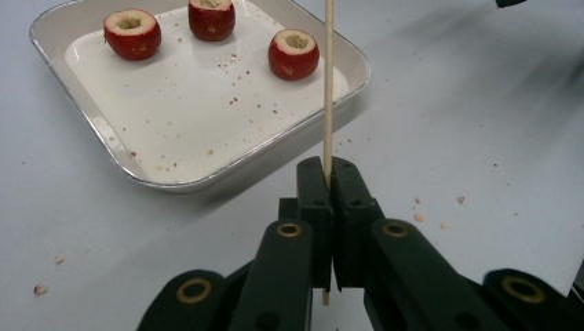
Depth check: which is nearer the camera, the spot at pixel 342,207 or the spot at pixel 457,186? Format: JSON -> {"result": "spot at pixel 342,207"}
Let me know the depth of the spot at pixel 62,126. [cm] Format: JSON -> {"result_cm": 15}
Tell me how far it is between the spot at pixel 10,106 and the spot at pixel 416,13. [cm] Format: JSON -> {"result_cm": 30}
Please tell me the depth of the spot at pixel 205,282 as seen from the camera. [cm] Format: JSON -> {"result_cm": 6}
